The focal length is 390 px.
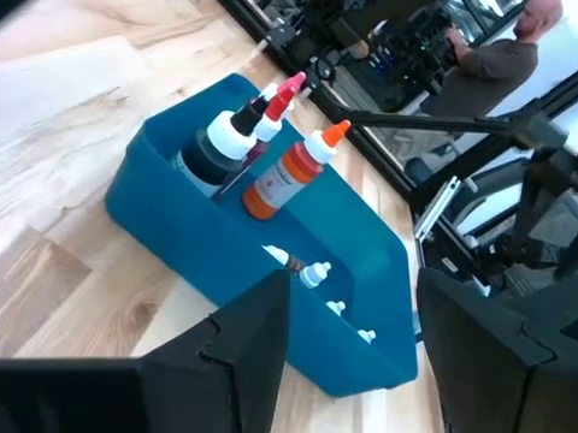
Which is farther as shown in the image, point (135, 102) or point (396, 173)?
point (396, 173)

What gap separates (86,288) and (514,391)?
22.2 cm

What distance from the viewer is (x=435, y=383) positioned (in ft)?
1.447

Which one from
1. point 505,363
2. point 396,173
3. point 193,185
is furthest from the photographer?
point 396,173

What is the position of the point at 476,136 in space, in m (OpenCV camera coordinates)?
(0.355, -0.152, 0.711)

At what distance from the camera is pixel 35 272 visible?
210mm

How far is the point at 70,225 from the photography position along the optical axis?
0.239 metres

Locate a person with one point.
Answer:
(525, 35)

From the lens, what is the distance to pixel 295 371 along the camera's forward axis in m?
0.298

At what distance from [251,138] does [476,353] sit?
0.197 meters

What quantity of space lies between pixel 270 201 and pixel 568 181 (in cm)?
25.7

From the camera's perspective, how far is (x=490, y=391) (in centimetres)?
6.5

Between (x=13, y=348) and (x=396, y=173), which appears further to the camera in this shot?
(x=396, y=173)

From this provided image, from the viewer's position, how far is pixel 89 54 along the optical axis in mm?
343

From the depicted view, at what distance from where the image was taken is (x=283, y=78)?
26.71 inches

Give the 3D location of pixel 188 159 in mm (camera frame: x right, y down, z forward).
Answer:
(-61, -35, 243)

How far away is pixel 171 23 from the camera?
0.488 meters

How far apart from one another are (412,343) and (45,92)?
0.329 m
